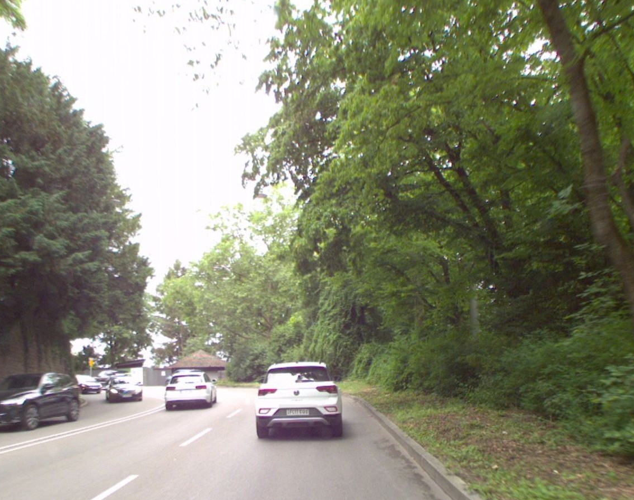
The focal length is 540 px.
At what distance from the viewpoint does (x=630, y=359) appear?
20.8 feet

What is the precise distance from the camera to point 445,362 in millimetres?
15922

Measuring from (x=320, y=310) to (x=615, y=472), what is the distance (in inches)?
998

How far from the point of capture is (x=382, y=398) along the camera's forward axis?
708 inches

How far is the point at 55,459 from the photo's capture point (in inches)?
320

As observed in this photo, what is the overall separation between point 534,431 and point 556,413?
95 cm

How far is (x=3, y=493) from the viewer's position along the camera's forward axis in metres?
5.67

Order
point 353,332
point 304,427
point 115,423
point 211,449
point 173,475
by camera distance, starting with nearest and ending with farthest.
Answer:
point 173,475 → point 211,449 → point 304,427 → point 115,423 → point 353,332

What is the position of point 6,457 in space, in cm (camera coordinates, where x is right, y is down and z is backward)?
(-547, 353, -838)

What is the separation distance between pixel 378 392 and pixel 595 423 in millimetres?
14485

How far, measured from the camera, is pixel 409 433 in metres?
9.96

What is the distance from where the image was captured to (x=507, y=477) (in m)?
6.34

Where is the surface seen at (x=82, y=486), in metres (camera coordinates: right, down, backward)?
(-2.93, 2.89, -6.06)

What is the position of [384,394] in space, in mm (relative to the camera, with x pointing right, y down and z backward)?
(2348, 5064, -19510)

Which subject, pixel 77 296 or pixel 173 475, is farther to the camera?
pixel 77 296

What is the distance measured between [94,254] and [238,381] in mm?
25015

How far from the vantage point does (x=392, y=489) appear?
6346 millimetres

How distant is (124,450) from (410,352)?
1351 cm

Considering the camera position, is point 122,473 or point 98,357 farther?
point 98,357

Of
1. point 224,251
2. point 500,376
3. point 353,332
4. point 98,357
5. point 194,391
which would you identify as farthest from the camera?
point 98,357

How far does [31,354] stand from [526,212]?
61.9 ft

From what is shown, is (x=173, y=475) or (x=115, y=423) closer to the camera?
(x=173, y=475)

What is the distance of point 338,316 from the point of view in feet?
99.2
